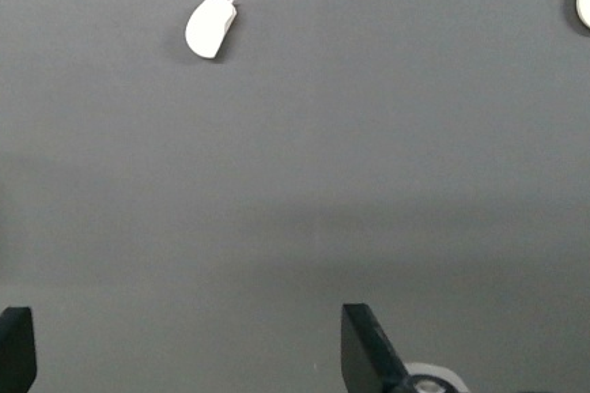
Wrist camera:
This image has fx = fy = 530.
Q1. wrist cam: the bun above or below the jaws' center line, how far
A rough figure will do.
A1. up 6 inches

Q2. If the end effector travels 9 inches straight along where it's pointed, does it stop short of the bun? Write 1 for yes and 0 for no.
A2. 1

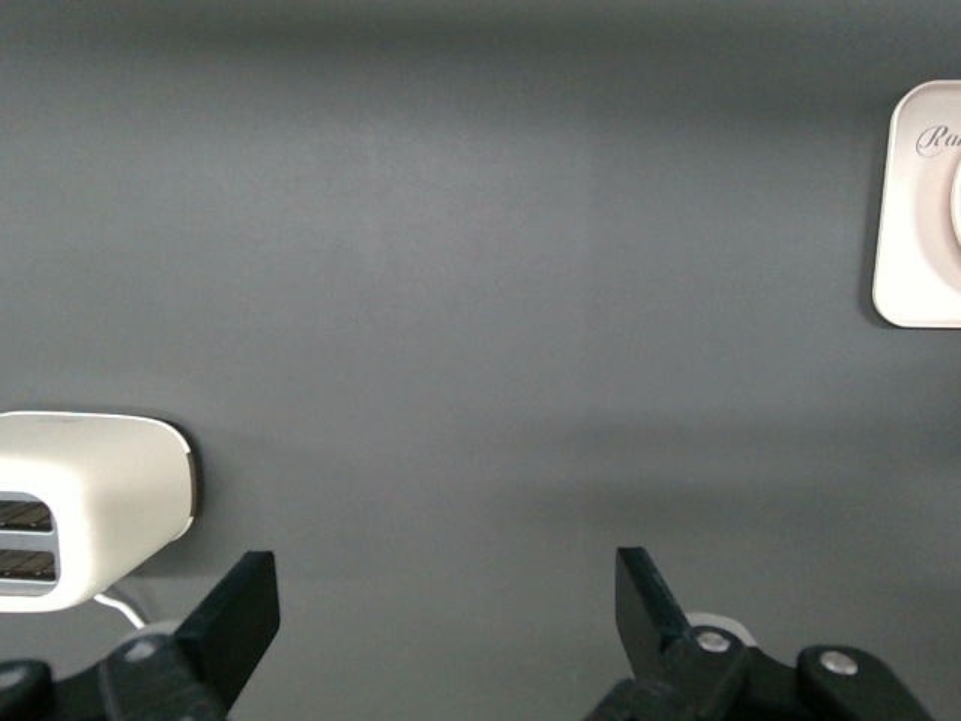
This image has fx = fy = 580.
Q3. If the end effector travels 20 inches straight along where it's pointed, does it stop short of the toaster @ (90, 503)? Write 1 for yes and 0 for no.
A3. 0

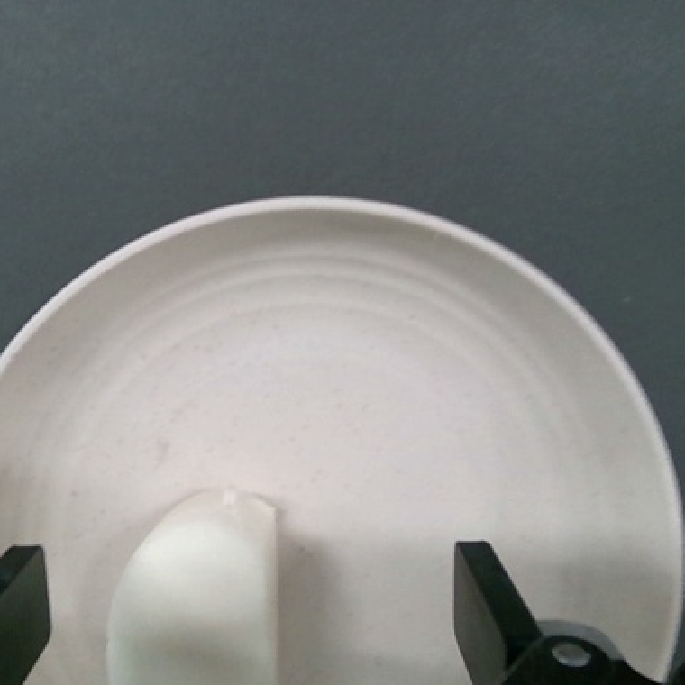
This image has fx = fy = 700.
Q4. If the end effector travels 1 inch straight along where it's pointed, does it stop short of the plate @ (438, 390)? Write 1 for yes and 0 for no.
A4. 1

